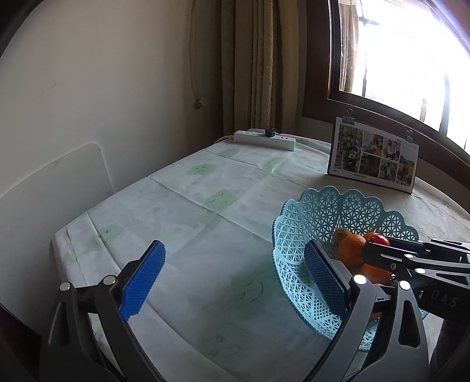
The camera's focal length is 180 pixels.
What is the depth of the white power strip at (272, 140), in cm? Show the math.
Actual span ≈ 19.0 cm
Edge pixels: (233, 135), (295, 144)
Apparent span = √((295 − 233)² + (144 − 135)²) = 63 px
Depth = focal length × actual span ÷ apparent span = 180 × 19.0 ÷ 63 = 54.3 cm
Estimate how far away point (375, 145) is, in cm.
33.6
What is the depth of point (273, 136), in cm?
52.3
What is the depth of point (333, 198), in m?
0.230
